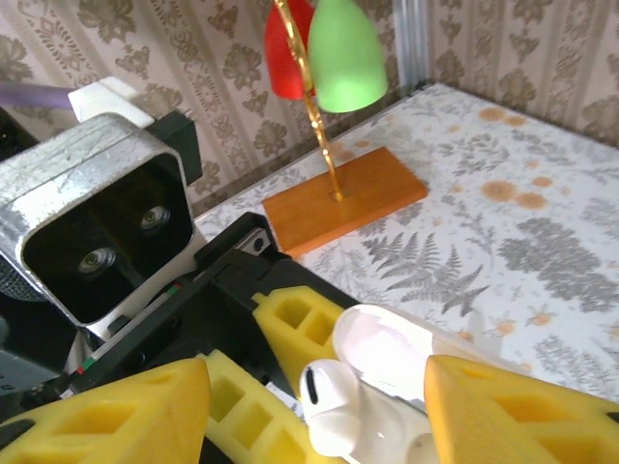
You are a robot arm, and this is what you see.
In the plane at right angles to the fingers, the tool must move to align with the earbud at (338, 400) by 0.6 cm right and 0.8 cm down.
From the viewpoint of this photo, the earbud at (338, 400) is 9.6 cm away.
